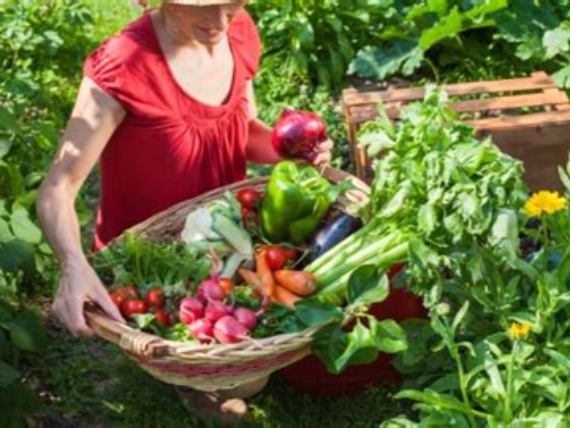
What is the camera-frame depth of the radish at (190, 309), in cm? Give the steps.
Opposite edges: (190, 296), (190, 324)
True size parallel to the image plane ≈ 7.6 cm
Apparent size = 324 - 296 = 28 px
Focal length ≈ 1190 px
Depth = focal length * true size / apparent size = 1190 * 7.6 / 28 = 323.0 cm
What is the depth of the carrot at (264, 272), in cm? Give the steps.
Opposite edges: (258, 250), (271, 297)
True size parallel to the image plane ≈ 14.1 cm
Apparent size = sqrt((271 - 258)^2 + (297 - 250)^2) = 49 px
Depth = focal length * true size / apparent size = 1190 * 14.1 / 49 = 342.4 cm
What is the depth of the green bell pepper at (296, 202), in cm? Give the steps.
Opposite edges: (316, 167), (267, 239)
True size parallel to the image plane ≈ 26.5 cm
Apparent size = sqrt((316 - 267)^2 + (239 - 167)^2) = 87 px
Depth = focal length * true size / apparent size = 1190 * 26.5 / 87 = 362.5 cm
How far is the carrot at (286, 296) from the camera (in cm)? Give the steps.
Opposite edges: (275, 286), (299, 300)
True size parallel to the image plane ≈ 8.1 cm
Apparent size = sqrt((299 - 275)^2 + (300 - 286)^2) = 28 px
Depth = focal length * true size / apparent size = 1190 * 8.1 / 28 = 344.2 cm
